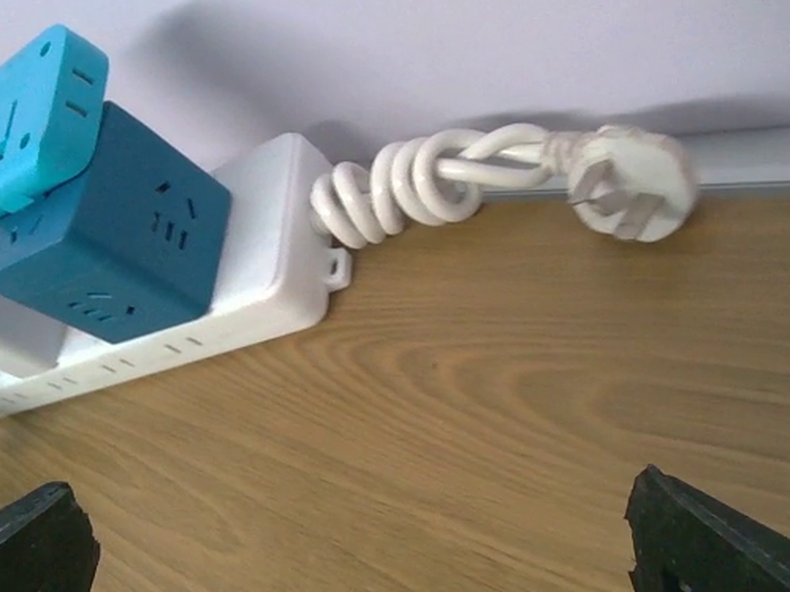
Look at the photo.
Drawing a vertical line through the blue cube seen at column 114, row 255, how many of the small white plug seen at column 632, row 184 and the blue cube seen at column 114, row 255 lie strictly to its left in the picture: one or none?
none
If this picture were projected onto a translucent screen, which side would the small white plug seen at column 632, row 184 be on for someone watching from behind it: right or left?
left
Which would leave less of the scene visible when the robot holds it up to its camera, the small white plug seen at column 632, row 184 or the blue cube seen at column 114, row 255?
the blue cube
